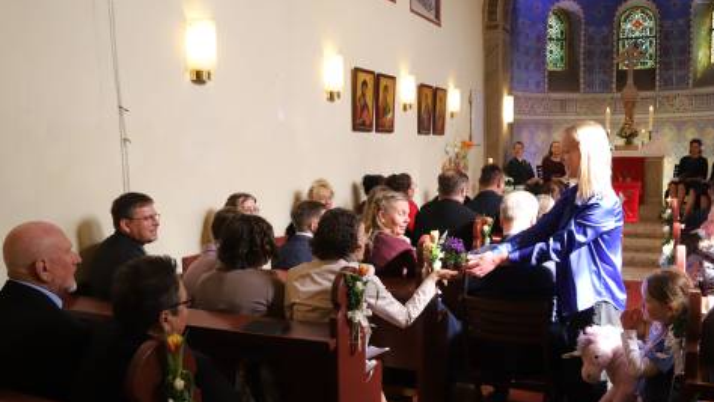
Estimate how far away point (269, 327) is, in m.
3.055
